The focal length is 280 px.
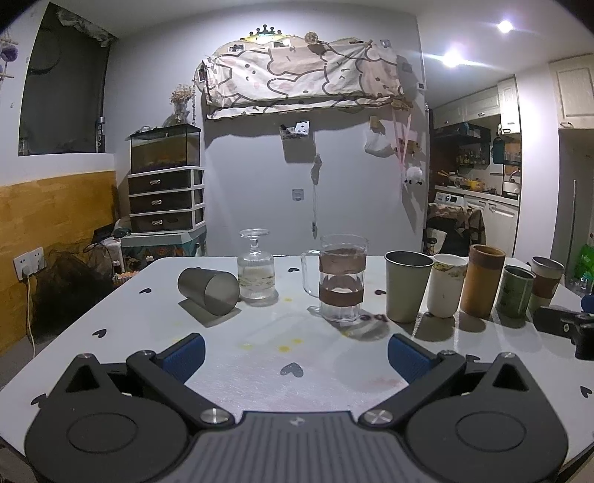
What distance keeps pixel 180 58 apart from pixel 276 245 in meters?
1.153

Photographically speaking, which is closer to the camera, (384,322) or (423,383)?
(423,383)

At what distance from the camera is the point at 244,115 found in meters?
1.122

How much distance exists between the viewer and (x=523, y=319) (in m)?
0.391

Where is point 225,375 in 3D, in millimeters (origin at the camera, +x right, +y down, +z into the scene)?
(-87, 127, 316)

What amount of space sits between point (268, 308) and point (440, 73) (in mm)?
2499

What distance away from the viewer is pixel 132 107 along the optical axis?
111.1 cm

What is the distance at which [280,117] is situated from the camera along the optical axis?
115.8 cm

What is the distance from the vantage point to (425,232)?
4.527ft

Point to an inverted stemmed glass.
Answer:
[256, 269]

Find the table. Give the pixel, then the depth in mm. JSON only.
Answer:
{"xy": [123, 316], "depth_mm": 440}

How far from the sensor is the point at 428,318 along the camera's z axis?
43.5 centimetres

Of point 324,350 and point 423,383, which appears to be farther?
point 324,350

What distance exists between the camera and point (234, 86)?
3.515ft

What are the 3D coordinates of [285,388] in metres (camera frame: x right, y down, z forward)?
(-0.013, 0.133, 0.297)

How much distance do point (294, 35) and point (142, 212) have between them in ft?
3.725

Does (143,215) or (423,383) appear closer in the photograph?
(423,383)

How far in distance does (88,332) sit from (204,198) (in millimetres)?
1035

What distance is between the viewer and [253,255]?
0.514m
